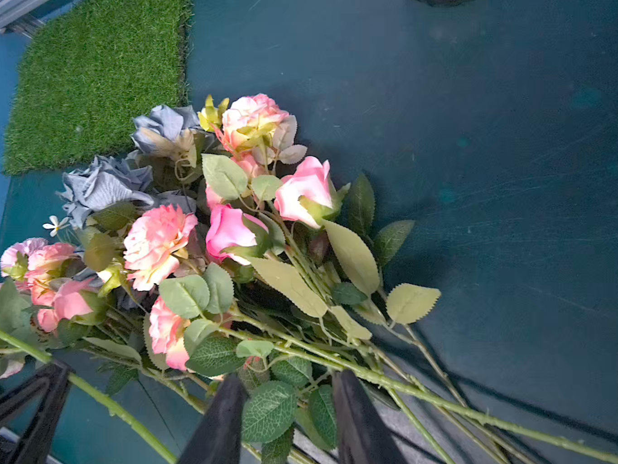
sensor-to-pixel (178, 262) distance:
25 cm
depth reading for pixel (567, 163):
25 cm
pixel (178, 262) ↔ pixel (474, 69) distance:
31 cm
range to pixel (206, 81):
41 cm
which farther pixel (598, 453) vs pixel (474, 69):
pixel (474, 69)
